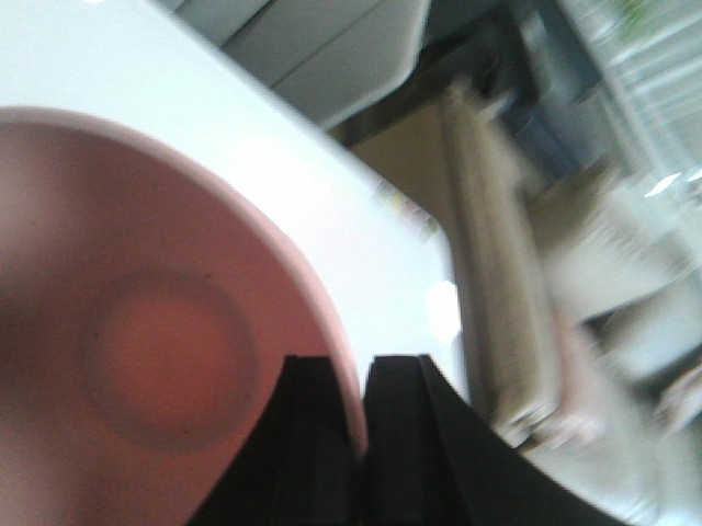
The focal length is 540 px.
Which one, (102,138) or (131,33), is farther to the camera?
(131,33)

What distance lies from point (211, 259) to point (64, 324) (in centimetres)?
5.0

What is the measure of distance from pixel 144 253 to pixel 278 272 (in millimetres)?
43

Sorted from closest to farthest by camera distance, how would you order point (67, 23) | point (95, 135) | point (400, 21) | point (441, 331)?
point (95, 135), point (67, 23), point (441, 331), point (400, 21)

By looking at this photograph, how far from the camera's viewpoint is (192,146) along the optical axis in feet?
1.727

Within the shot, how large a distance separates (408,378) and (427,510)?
0.030 m

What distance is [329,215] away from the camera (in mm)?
673

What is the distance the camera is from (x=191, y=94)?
553 millimetres

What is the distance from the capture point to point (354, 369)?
4.38 inches

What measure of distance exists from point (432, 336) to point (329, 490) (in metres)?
0.697

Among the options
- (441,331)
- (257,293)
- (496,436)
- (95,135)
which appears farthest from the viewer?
(441,331)

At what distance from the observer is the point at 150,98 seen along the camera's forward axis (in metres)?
0.506

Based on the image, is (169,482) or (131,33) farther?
(131,33)

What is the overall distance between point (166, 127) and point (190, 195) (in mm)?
396

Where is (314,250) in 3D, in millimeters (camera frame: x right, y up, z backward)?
(-39, 0, -622)

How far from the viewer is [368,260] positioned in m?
0.706

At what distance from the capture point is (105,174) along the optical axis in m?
0.140

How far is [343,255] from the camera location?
2.179ft

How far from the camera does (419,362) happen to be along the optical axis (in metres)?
0.111

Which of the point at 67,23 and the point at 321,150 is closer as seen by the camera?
the point at 67,23

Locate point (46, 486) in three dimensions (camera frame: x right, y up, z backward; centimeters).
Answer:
(-8.5, -6.6, -15.3)

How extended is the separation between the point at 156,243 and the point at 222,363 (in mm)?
42

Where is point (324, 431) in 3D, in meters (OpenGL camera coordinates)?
(-0.004, -0.031, -0.091)
